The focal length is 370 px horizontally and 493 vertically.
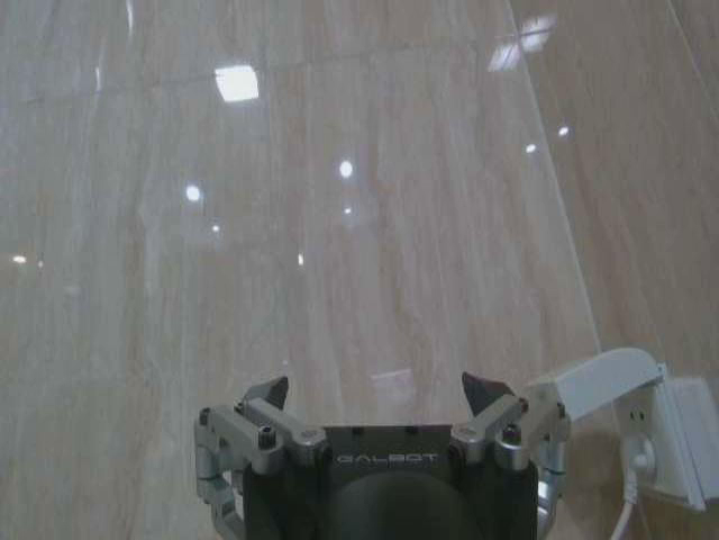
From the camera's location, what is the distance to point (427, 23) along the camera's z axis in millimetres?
608

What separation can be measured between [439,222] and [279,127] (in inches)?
10.29

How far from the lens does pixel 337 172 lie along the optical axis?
517 mm

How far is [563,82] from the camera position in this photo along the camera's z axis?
0.480 meters

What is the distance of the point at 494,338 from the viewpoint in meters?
0.440

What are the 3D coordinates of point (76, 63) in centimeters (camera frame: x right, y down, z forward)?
(-46.3, -26.6, 58.0)

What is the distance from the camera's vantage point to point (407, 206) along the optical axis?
0.499m

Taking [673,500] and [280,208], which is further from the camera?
[280,208]

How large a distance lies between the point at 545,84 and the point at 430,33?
0.196 meters

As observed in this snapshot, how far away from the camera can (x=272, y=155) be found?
1.726 feet

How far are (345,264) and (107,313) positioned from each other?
303 millimetres

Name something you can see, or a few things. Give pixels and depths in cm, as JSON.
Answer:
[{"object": "wall socket", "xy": [663, 433], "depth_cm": 35.7}, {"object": "tiled wall", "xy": [337, 203], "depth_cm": 50.1}]

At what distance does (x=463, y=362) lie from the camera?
1.416ft

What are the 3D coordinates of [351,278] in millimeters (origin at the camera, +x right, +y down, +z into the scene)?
(-14, -2, 466)

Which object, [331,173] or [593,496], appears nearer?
[593,496]

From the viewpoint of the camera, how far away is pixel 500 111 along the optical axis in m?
0.548

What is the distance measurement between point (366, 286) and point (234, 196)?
0.693 feet

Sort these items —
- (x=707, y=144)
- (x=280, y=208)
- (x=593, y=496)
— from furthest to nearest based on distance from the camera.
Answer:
(x=280, y=208) > (x=593, y=496) > (x=707, y=144)
